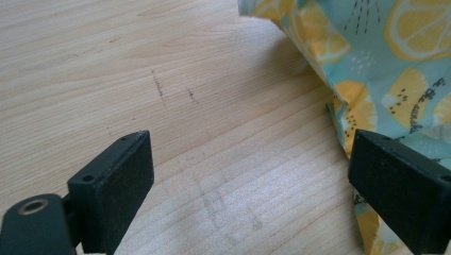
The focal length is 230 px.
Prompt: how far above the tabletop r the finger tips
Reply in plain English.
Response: I'd estimate 36 mm.

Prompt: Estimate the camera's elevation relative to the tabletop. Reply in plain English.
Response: The camera is at 138 mm.

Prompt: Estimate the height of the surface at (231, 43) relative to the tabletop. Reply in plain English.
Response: Its height is 0 mm.

